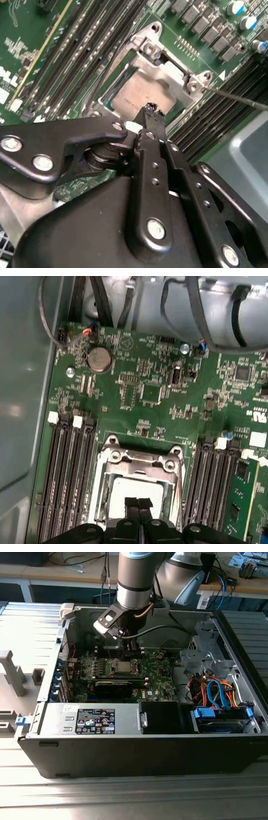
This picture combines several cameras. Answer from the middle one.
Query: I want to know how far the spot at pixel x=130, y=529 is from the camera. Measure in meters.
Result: That's 0.099 m.
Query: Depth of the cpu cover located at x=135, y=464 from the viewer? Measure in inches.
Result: The cpu cover located at x=135, y=464 sits about 7.3 in away.
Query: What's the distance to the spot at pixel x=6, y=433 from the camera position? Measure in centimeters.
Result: About 13.8 cm.
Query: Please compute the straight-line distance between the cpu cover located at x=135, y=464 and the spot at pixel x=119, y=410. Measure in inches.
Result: I'd say 1.9 in.
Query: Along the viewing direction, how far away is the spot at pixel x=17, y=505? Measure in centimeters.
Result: 17.2 cm or so.
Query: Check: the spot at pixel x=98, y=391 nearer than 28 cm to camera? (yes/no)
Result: yes
